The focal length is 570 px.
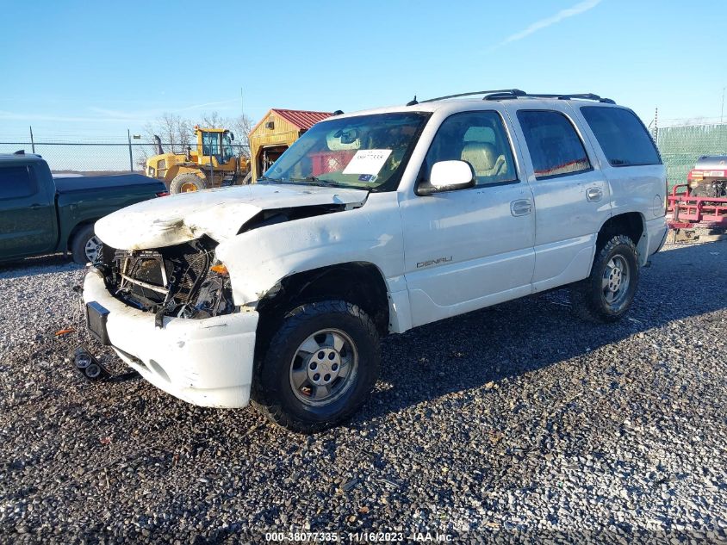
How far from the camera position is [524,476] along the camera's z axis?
2994 mm

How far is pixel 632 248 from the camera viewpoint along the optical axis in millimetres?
5408

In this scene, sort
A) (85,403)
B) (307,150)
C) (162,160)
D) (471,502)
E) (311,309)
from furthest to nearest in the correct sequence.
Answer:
(162,160) > (307,150) > (85,403) > (311,309) > (471,502)

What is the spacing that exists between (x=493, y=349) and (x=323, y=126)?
7.76ft

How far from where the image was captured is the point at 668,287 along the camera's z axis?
22.7ft

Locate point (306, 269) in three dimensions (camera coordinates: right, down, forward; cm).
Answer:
(-32, -2, 316)

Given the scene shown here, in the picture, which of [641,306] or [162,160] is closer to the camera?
[641,306]

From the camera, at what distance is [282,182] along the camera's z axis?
4.44 meters

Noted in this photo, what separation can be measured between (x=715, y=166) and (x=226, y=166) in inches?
661

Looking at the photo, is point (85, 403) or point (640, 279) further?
point (640, 279)

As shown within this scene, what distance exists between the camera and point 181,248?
3.40m

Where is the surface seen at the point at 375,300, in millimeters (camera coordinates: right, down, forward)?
(82, 187, 3756)

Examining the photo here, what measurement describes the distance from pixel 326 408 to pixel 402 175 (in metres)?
1.56

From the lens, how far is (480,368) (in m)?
4.40

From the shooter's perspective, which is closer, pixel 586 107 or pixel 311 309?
pixel 311 309

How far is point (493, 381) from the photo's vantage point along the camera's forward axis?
415 centimetres

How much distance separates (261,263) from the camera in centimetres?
302

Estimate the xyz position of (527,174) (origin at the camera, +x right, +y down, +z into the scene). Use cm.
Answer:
(126, -75, 439)

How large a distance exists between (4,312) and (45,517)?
4.30m

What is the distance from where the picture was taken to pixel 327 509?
275cm

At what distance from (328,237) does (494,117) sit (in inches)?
75.6

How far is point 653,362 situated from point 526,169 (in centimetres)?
182

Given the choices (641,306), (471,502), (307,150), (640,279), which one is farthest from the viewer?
(640,279)
